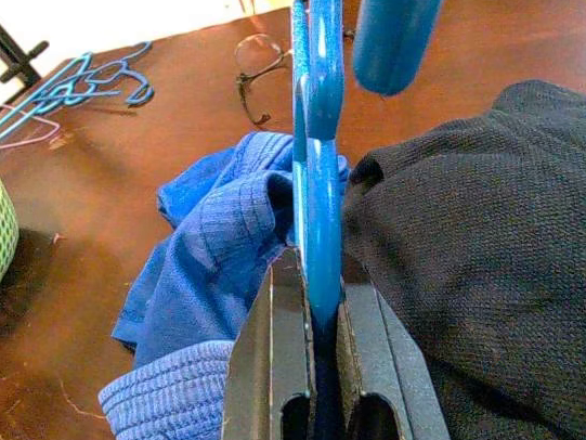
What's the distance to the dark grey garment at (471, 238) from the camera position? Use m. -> 0.120
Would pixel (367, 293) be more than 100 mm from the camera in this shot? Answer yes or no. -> No.
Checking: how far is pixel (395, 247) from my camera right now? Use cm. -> 14.2
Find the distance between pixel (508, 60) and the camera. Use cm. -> 34.6
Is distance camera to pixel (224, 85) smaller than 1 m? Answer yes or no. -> Yes.
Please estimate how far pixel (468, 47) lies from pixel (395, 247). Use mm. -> 306
